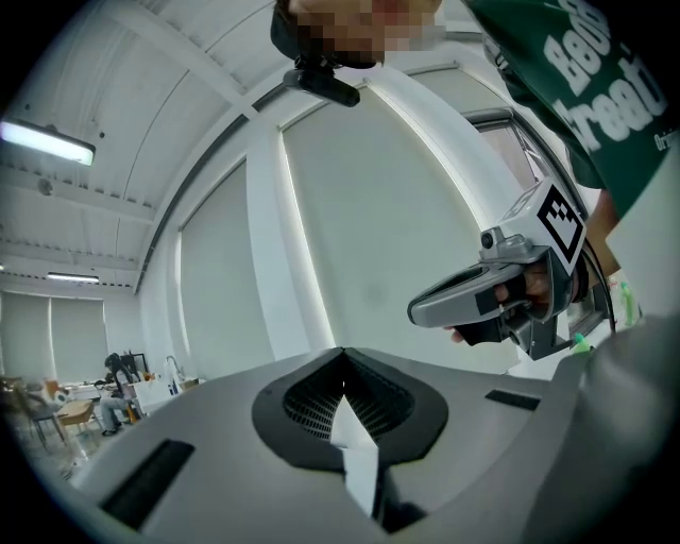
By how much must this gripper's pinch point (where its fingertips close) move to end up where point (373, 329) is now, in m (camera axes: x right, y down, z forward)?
(0.126, 0.190, 0.528)

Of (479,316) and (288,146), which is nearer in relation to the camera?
(479,316)

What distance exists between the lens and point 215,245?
1105mm

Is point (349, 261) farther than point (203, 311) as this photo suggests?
No

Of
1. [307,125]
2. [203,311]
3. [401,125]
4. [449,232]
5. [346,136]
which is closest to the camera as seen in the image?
[449,232]

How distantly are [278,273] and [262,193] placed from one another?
0.446m

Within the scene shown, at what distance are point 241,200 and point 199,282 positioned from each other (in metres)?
0.824

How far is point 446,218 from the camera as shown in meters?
0.575

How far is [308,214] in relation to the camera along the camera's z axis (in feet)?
2.627

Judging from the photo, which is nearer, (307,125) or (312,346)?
(312,346)

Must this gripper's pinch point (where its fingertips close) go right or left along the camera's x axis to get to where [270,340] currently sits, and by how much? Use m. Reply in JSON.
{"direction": "left", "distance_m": 0.310}

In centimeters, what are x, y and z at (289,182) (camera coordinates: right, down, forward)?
(-30.7, -53.0, 85.9)

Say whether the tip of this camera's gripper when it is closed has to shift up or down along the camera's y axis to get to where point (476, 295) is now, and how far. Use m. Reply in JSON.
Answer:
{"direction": "up", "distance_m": 0.035}

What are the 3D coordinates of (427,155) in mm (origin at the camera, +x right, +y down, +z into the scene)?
(413, -555, 617)

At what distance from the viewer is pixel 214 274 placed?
1.076 metres

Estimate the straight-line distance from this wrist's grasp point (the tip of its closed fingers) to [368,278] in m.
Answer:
0.566

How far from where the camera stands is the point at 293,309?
1.976 feet

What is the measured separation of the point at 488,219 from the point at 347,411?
963 mm

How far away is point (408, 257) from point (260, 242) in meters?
0.656

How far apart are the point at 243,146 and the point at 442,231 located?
1.517 meters

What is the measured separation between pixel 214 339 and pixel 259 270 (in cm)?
91.9

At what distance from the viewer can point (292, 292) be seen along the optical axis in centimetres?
61.2

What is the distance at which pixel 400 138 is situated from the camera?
0.671m

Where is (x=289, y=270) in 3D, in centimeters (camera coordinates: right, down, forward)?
(-20.7, -0.4, 62.6)

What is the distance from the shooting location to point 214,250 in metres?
1.105

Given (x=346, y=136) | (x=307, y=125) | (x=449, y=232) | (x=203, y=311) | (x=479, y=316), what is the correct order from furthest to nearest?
(x=203, y=311) > (x=307, y=125) > (x=346, y=136) > (x=449, y=232) > (x=479, y=316)

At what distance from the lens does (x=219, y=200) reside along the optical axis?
1167mm
